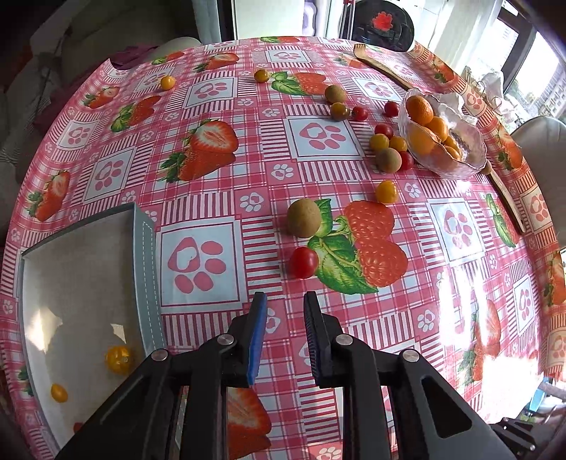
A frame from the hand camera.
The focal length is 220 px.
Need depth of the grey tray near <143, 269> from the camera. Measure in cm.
13cm
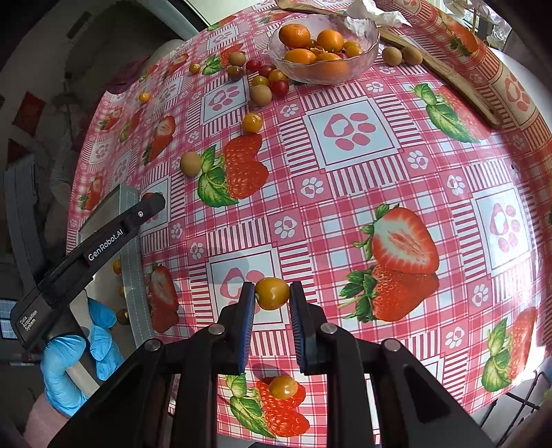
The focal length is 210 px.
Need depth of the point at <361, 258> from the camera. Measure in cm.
15cm
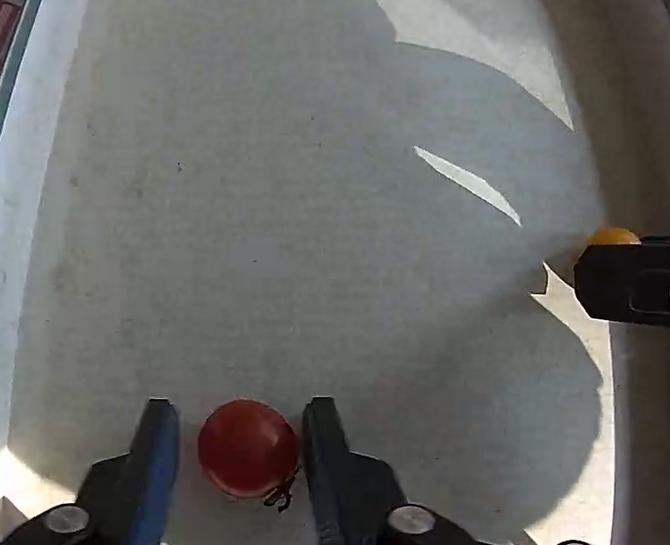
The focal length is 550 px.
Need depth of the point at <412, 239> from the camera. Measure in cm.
15cm
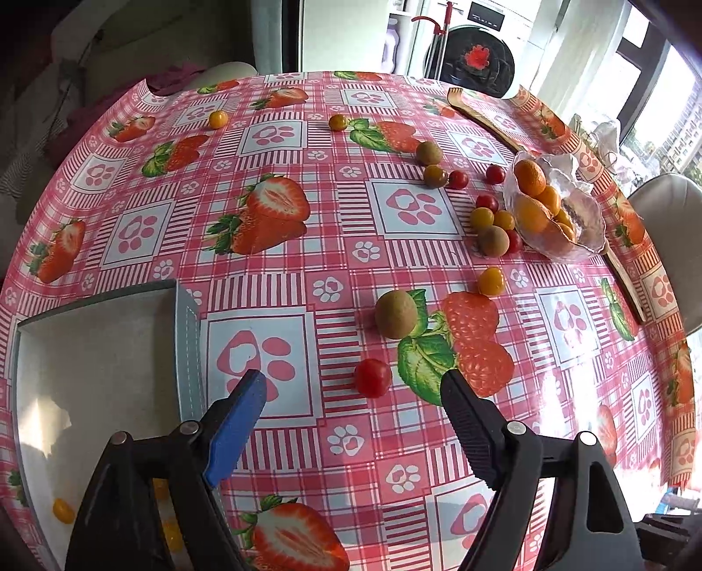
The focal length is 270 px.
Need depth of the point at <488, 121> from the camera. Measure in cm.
32cm
